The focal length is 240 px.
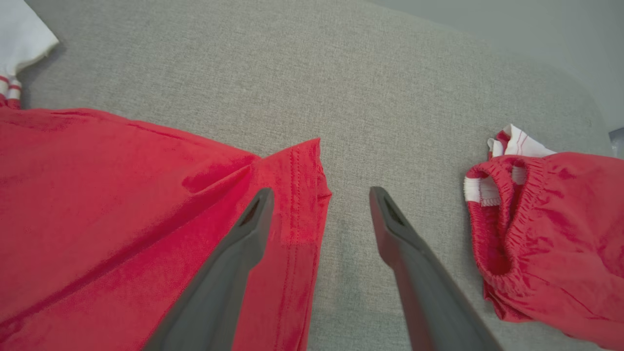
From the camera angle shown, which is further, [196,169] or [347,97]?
[347,97]

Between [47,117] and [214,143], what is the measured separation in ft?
0.388

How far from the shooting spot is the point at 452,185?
20.8 cm

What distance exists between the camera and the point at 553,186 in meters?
0.188

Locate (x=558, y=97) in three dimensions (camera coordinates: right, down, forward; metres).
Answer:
(0.298, -0.092, 0.273)

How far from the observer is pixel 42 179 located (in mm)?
154

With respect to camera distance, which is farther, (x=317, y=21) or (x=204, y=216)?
(x=317, y=21)

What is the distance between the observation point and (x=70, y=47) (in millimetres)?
188

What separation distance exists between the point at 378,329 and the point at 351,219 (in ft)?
0.265

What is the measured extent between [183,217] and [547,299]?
10.58 inches

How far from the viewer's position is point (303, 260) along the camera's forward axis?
161 millimetres

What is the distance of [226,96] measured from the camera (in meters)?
0.194

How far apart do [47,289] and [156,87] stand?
153mm

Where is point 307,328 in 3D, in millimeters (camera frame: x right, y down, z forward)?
(-2, 103, 157)

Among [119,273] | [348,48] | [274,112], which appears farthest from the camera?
[348,48]

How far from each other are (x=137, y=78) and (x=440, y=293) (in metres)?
0.238

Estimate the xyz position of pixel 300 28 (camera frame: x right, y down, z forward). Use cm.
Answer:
(-1.0, -14.3, 23.3)

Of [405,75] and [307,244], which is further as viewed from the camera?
[405,75]

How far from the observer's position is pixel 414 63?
9.64 inches

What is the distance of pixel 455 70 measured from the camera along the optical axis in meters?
0.253

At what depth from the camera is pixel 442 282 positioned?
0.064 meters

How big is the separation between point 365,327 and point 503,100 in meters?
0.267

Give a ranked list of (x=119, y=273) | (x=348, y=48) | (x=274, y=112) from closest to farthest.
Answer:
(x=119, y=273) → (x=274, y=112) → (x=348, y=48)
